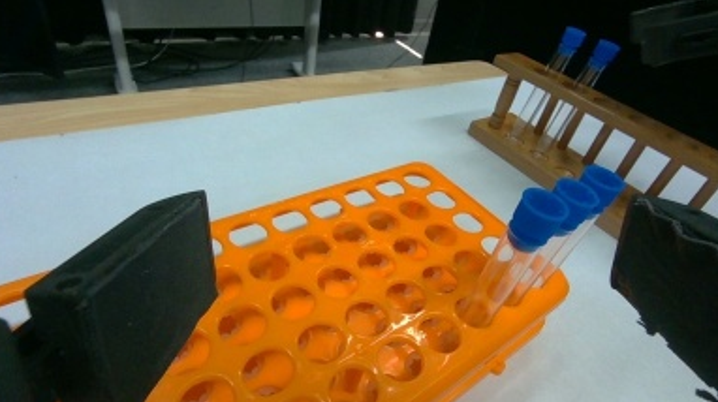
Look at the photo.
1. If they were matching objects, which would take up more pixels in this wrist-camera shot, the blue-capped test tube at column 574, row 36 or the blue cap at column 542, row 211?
the blue cap
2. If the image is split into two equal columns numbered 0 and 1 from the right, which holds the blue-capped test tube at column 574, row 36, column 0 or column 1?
column 0
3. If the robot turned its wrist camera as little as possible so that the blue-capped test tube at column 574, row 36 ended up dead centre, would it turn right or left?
right
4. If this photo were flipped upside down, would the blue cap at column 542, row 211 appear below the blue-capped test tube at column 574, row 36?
no
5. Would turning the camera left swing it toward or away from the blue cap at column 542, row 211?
away from
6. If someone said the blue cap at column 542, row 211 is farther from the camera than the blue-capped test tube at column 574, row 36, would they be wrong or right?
wrong
